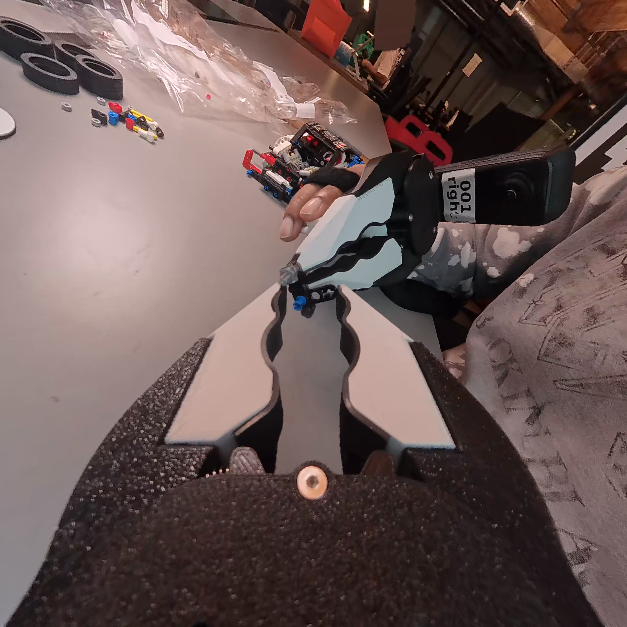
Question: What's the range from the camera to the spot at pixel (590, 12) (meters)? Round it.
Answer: Measured from the camera, the spot at pixel (590, 12) is 4.03 meters away.

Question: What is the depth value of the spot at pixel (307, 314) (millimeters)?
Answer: From the viewpoint of this photo, the spot at pixel (307, 314) is 152 millimeters away.

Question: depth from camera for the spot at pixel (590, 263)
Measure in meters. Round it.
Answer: In this image, the depth of the spot at pixel (590, 263) is roughly 0.25 meters.

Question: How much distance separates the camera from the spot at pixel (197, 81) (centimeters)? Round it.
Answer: Looking through the camera, the spot at pixel (197, 81) is about 41 centimeters away.

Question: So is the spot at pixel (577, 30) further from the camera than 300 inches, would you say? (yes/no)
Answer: no

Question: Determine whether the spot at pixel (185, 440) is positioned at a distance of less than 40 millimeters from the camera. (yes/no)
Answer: no

